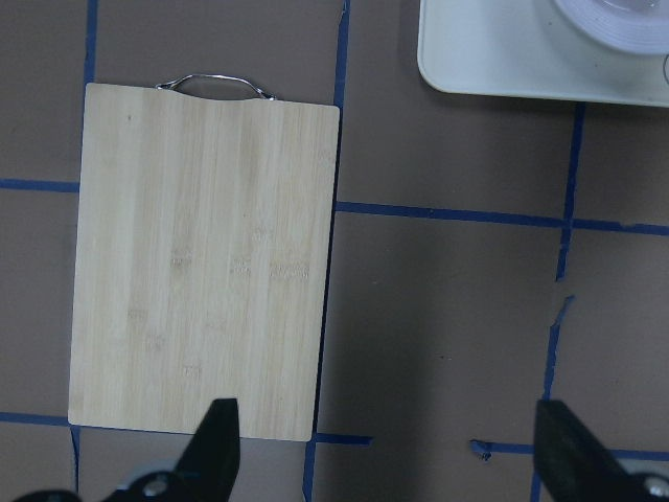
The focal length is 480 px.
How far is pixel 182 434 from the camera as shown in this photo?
1.619ft

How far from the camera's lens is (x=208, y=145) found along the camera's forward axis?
1.538 ft

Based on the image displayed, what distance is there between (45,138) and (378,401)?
1.378ft

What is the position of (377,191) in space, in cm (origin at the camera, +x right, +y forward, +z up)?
(4.0, 48.2, 6.1)

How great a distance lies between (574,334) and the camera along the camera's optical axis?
1.614 ft

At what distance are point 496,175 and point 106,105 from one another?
1.264 feet

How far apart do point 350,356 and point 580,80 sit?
35.6cm

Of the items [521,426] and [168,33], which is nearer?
[168,33]

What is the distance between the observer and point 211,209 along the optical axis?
472 millimetres

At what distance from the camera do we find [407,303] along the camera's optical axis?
490mm

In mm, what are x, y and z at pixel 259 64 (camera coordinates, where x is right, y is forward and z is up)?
(-75, 469, 183)

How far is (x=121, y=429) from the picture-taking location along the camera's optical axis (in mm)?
492

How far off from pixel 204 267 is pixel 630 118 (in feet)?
1.469

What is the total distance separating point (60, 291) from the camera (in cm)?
48.1

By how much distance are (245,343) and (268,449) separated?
114 mm

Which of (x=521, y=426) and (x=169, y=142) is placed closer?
(x=169, y=142)

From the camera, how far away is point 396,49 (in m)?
0.472

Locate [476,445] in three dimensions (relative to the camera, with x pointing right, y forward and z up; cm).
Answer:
(14.3, 50.0, -19.8)

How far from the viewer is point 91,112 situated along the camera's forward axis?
1.525 ft

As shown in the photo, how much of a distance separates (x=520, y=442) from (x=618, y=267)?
20.6 cm

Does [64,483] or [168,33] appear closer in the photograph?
[168,33]
